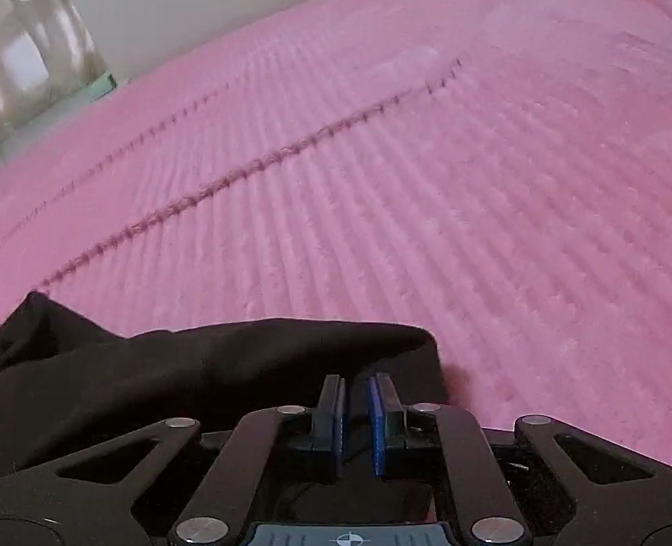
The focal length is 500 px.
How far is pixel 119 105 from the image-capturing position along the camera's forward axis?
990 mm

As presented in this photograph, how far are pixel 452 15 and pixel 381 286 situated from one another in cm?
50.9

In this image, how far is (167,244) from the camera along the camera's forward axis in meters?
0.421

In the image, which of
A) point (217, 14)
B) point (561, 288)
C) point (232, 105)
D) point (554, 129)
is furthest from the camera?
point (217, 14)

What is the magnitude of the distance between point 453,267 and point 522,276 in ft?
0.132

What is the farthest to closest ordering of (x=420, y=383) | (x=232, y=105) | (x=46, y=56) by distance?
(x=46, y=56) > (x=232, y=105) > (x=420, y=383)

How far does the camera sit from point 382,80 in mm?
514

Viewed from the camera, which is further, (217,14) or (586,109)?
(217,14)

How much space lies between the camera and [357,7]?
2.766 feet

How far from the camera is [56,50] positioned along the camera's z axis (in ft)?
4.869

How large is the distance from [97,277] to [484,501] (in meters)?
0.447

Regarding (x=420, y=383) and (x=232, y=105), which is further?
(x=232, y=105)

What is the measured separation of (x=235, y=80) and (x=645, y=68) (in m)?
0.588

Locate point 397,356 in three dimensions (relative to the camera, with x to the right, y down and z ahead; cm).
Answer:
(2.5, 3.4, 20.1)

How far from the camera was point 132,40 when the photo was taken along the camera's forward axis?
112.5cm

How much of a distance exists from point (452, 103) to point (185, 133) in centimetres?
37.6

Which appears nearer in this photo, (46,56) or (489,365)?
(489,365)

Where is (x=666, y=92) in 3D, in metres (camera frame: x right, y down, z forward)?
(0.269, -0.146, 0.325)

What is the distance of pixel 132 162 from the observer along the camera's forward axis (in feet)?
2.094

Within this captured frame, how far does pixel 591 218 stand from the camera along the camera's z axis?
0.877 ft

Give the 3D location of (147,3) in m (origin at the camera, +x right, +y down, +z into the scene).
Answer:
(-0.484, -0.675, 1.074)

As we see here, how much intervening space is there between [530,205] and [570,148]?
6.9 centimetres

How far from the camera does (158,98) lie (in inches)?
33.85
